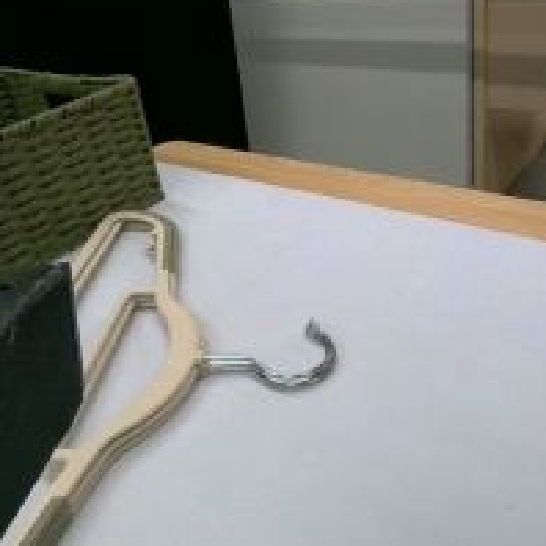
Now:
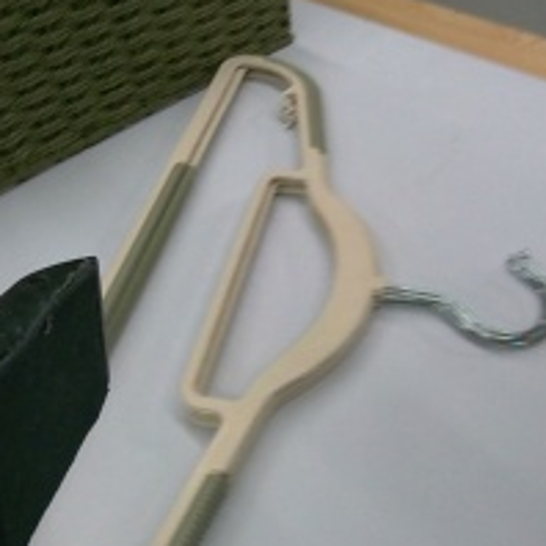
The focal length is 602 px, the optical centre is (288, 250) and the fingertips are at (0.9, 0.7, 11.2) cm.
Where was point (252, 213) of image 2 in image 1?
[111, 322]
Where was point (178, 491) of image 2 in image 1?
[30, 522]
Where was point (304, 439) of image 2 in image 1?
[138, 474]
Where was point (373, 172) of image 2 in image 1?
[212, 282]
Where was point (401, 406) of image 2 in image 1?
[212, 440]
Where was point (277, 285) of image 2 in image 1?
[126, 370]
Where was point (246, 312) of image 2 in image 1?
[100, 392]
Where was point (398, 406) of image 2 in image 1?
[210, 441]
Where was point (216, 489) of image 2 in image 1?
[56, 513]
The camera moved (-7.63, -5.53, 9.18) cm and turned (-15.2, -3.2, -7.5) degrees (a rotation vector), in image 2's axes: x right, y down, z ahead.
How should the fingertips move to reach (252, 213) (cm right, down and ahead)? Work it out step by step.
Same point in image 1: (111, 322)
Lens distortion: small
With the camera's turn undone = (111, 322) rotated by (15.2, 3.2, 7.5) degrees = (148, 140)
Disparity in x = 148 - 252 = -104 px
Pixels from centre = 148 - 288 = -140 px
Depth = (focal length × move right - pixels from centre × move ahead) / disparity = (602 × (-7.63) - (-140) × 9.18) / (-104) = (-4593.26 - (-1285.2)) / (-104) = -3308.06 / (-104) = 31.8 cm
Right of the camera = (x - centre x) × depth / focal length = (252 - 288) × 31.8 / 602 = -1.9 cm
Down from the camera = (y - centre y) × depth / focal length = (213 - 250) × 31.8 / 602 = -2.0 cm
From the fingertips = (right, down, depth) - fingertips = (-1.9, -2.0, 31.8) - (0.9, 0.7, 11.2) = (-2.8, -2.7, 20.6) cm
Is that point where the fingertips would close? no
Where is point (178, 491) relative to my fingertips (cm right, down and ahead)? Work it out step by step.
Same point in image 1: (30, 522)
Lens distortion: small
With the camera's turn undone = (30, 522) rotated by (15.2, 3.2, 7.5) degrees = (65, 314)
Disparity in y = 314 - 491 = -177 px
Pixels from centre = 314 - 250 = 64 px
Depth = (focal length × move down - pixels from centre × move ahead) / disparity = (602 × (-5.53) - 64 × 9.18) / (-177) = (-3329.06 - 587.52) / (-177) = -3916.58 / (-177) = 22.1 cm
Right of the camera = (x - centre x) × depth / focal length = (178 - 288) × 22.1 / 602 = -4.0 cm
Down from the camera = (y - centre y) × depth / focal length = (491 - 250) × 22.1 / 602 = 8.8 cm
From the fingertips = (right, down, depth) - fingertips = (-4.0, 8.8, 22.1) - (0.9, 0.7, 11.2) = (-4.9, 8.1, 10.9) cm
Is that point where the fingertips would close? no
